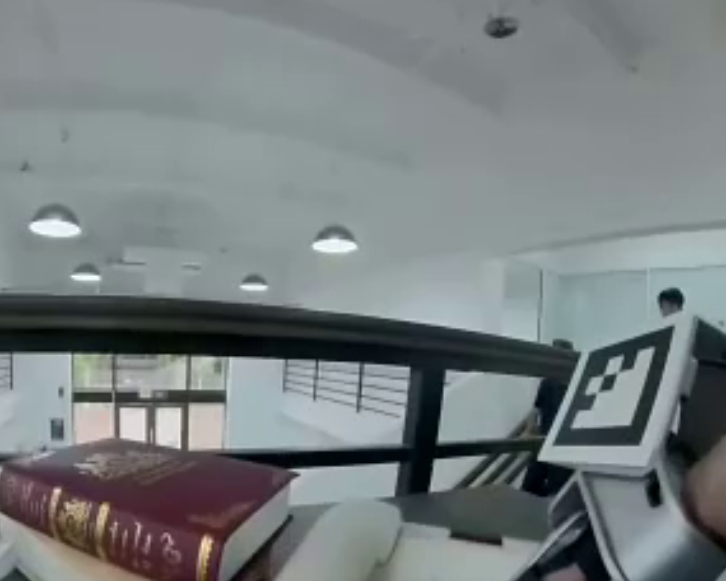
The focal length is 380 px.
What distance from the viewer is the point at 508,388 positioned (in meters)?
3.691

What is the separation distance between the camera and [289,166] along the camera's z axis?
4.986 metres

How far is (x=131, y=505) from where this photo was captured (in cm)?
18.1

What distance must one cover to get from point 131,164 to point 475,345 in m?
4.774

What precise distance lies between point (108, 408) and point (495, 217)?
6.492 metres

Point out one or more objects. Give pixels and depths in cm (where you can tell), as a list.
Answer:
- phone (413, 569)
- book (146, 508): 18.2 cm

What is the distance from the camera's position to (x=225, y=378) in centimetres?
660.8

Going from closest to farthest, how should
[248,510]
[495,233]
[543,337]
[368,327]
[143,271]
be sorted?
[248,510]
[368,327]
[495,233]
[543,337]
[143,271]

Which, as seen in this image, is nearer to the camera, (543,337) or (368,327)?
(368,327)

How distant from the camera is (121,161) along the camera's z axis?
4099 millimetres

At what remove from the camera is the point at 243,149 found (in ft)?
14.746

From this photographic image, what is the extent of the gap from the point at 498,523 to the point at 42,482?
56.6 centimetres

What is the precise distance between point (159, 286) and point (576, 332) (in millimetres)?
6195

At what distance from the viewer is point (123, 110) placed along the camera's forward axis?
11.291 ft

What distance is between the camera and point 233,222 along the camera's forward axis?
238.32 inches

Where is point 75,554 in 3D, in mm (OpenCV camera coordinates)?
(-184, 169, 164)

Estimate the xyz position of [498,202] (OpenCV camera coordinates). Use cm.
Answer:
(147.2, -97.6, 454.2)

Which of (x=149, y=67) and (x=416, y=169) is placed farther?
(x=416, y=169)
